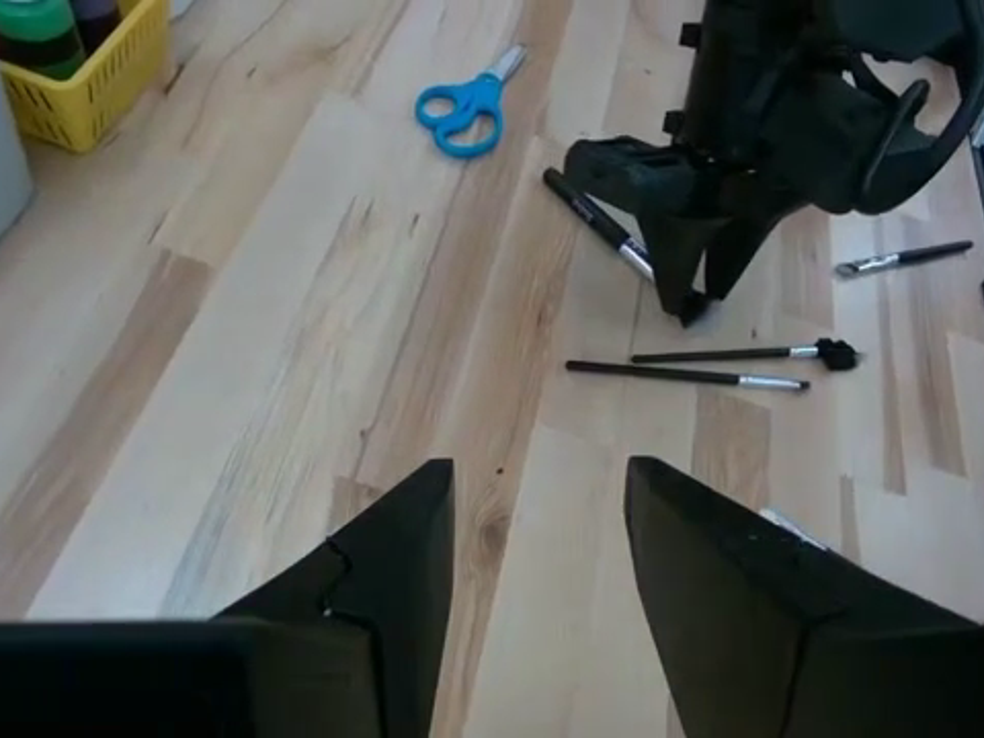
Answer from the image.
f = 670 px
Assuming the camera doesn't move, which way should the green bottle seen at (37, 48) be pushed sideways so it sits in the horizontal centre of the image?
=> right
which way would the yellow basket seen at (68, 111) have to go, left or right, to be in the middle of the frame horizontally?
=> right
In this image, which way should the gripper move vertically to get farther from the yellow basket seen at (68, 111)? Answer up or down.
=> down
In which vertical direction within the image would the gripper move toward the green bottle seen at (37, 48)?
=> up
